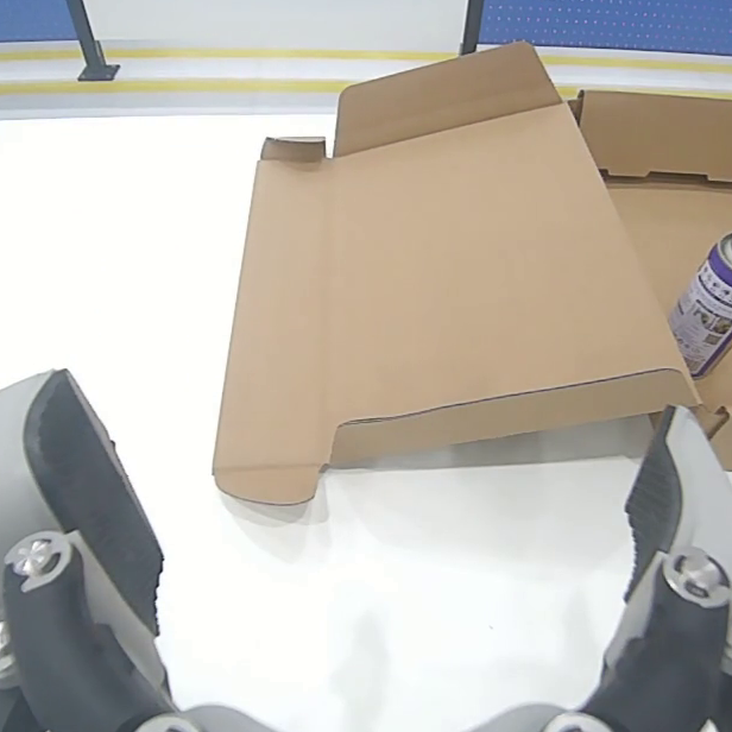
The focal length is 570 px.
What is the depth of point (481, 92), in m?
0.467
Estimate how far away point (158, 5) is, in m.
2.035
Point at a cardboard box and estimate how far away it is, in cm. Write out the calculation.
Position in the image: (439, 282)
Opposite edges: (234, 316), (618, 220)
Span in pixels = sqrt((618 - 234)^2 + (316 - 220)^2) = 396 px
Real span ≈ 26.8 cm
Distance = focal length * real span / span in pixels = 570 * 26.8 / 396 = 38.6 cm
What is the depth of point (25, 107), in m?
2.075
